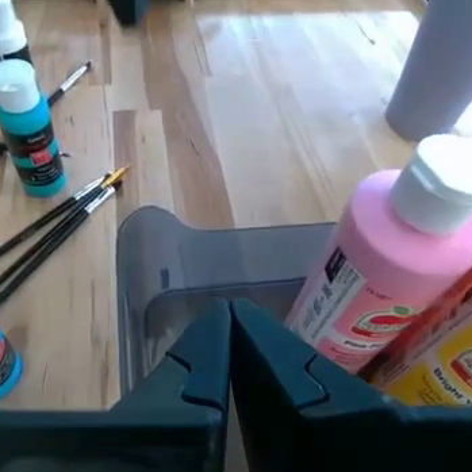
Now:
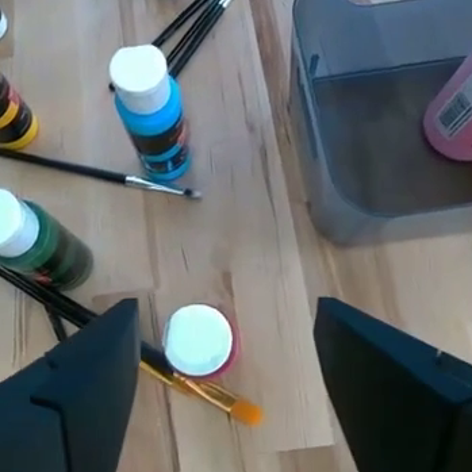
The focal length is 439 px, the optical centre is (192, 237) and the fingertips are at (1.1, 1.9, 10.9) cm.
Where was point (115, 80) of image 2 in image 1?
out of view
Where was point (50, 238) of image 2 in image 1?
out of view
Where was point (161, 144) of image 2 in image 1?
out of view
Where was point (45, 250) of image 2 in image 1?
out of view
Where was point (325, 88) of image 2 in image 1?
[177, 303]
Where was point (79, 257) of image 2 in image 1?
out of view
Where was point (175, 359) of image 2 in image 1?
out of view
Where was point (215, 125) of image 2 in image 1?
[58, 333]
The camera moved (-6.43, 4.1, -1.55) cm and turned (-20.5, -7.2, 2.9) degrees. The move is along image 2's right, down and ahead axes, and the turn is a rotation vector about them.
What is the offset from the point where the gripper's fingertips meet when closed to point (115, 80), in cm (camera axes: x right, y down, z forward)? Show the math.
Same point in image 1: out of view, so can't triangulate
Depth ≈ 20.2 cm
Right of the camera = (x - centre x) × depth / focal length = (115 - 192) × 20.2 / 439 = -3.5 cm
Down from the camera = (y - centre y) × depth / focal length = (80 - 237) × 20.2 / 439 = -7.2 cm
From the fingertips = (right, down, depth) - fingertips = (-3.5, -7.2, 20.2) - (1.1, 1.9, 10.9) = (-4.6, -9.1, 9.3) cm
Would closing now pinch that exact spot? no
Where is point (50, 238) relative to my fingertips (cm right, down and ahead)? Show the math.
Same point in image 1: out of view, so can't triangulate
Depth ≈ 21.8 cm
Right of the camera = (x - centre x) × depth / focal length = (50 - 192) × 21.8 / 439 = -7.1 cm
Down from the camera = (y - centre y) × depth / focal length = (238 - 237) × 21.8 / 439 = 0.0 cm
From the fingertips = (right, down, depth) - fingertips = (-7.1, 0.0, 21.8) - (1.1, 1.9, 10.9) = (-8.2, -1.9, 10.9) cm
Would closing now pinch that exact spot? no
